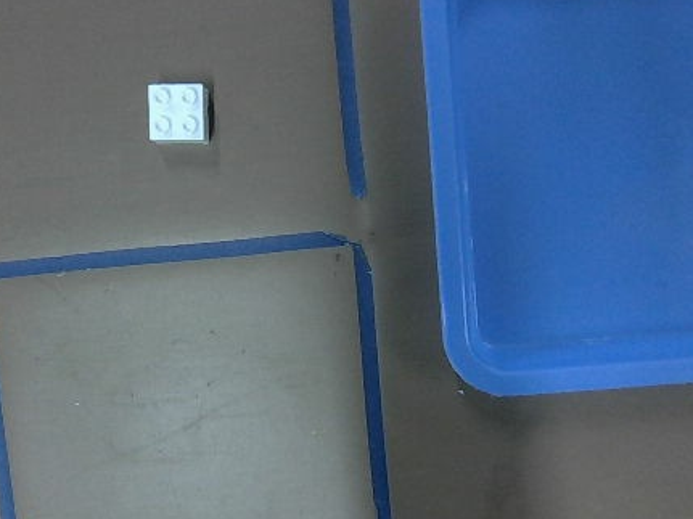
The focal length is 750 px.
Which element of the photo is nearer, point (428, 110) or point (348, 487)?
point (428, 110)

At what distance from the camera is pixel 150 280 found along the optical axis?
0.456m

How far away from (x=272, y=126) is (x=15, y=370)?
0.730ft

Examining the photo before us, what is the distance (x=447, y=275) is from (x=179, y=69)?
0.202 metres

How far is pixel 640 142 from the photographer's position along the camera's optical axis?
0.456 m

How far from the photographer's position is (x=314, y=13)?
451 mm

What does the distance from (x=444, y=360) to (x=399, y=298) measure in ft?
0.157

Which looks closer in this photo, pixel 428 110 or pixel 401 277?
pixel 428 110

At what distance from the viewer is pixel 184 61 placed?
45.1cm

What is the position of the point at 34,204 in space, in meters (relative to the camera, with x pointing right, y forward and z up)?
(-0.192, 0.453, 0.034)

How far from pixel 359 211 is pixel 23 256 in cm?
21.0

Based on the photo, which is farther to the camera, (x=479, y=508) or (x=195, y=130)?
(x=479, y=508)

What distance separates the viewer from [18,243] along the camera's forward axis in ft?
1.487

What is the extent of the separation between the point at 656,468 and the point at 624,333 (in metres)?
0.088

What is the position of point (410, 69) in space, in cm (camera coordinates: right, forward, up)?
(3.8, 45.4, 11.2)

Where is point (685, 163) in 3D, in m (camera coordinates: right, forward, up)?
(0.200, 0.457, 0.056)

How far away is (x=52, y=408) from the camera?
0.458 m

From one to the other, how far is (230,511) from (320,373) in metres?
0.107

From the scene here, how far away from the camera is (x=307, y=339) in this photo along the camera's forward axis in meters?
0.459

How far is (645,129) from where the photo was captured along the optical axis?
0.456 metres

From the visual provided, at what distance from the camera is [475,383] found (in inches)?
16.93
